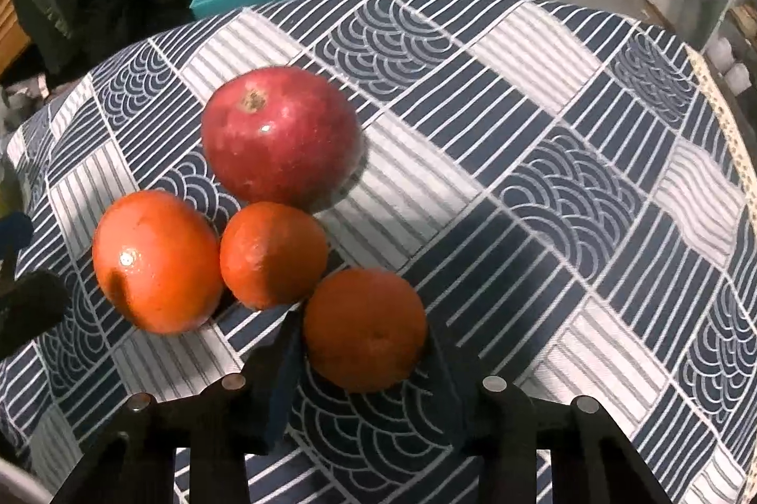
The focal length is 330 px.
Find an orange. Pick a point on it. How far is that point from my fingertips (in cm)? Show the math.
Where the fingertips would meet: at (365, 330), depth ≈ 12.9 cm
Orange: at (366, 317), depth ≈ 9.9 cm
Ahead = object depth - fingertip depth = 9.9 - 12.9 = -3.0 cm
Right of the fingertips ≈ 0.0 cm
Down from the fingertips ≈ -1.3 cm
Distance = sqrt(ahead^2 + right^2 + down^2) = sqrt((-3.0)^2 + 0.0^2 + (-1.3)^2) = 3.3 cm
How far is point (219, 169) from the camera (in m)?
0.127
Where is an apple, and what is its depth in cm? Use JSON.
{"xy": [281, 136], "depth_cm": 11.7}
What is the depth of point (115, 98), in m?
0.200
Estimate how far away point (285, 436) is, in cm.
12.2
